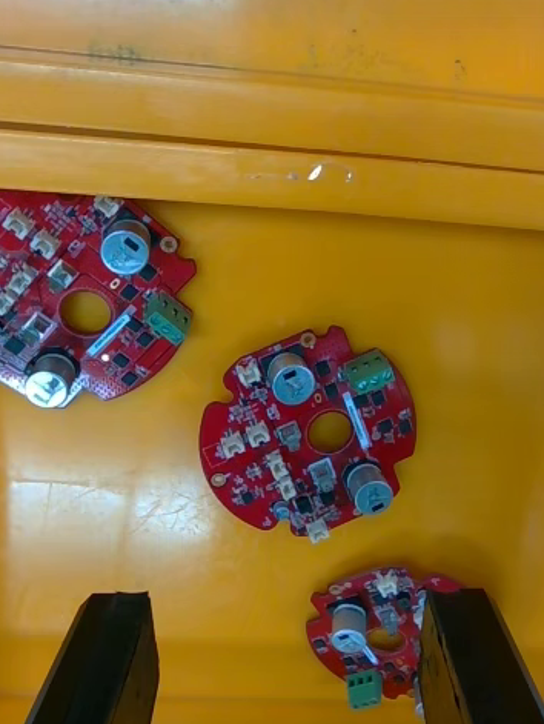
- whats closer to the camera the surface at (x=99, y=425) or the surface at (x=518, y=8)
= surface at (x=518, y=8)
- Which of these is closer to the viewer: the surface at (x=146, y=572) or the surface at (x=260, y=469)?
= surface at (x=260, y=469)
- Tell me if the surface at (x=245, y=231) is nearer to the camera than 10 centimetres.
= No
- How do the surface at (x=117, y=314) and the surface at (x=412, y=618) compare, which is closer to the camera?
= surface at (x=117, y=314)
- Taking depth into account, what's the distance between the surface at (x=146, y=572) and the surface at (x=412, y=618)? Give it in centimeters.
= 12.8
